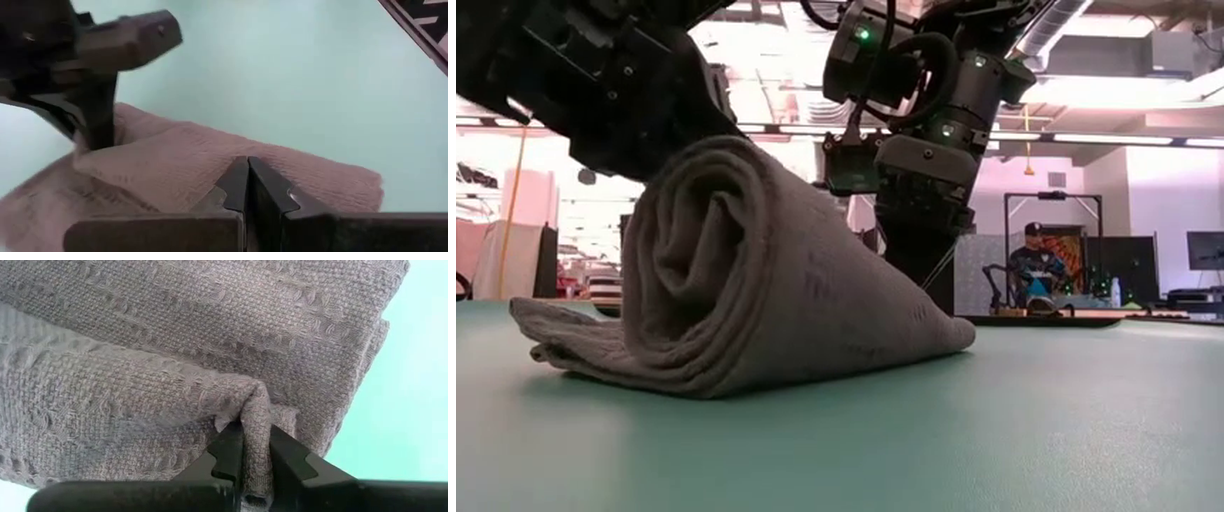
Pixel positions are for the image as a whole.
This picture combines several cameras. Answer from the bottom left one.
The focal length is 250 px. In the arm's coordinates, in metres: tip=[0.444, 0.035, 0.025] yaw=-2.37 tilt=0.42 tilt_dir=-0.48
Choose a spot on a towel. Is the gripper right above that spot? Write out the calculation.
Towel: pixel (170, 349)
Going straight down, the gripper lands at: (249, 430)
Gap right in the picture ≈ -0.038 m
Gap up in the picture ≈ 0.037 m
Picture right, in the arm's axes = (cos(yaw), sin(yaw)) = (cos(-2.37), sin(-2.37)) = (-0.717, -0.697)
Picture up, in the arm's axes = (-sin(yaw), cos(yaw)) = (0.697, -0.717)
Move = gap right * picture right + gap up * picture up = -0.038 * (-0.717, -0.697) + 0.037 * (0.697, -0.717) = (0.053, 0.000) m
Target = tip + move = (0.444, 0.035) + (0.053, 0.000) = (0.497, 0.035) m
Distance to move = sqrt(0.053^2 + 0.000^2) = 0.053 m
Lined up (within 0.02 m)? 0.053 >= 0.02, so no
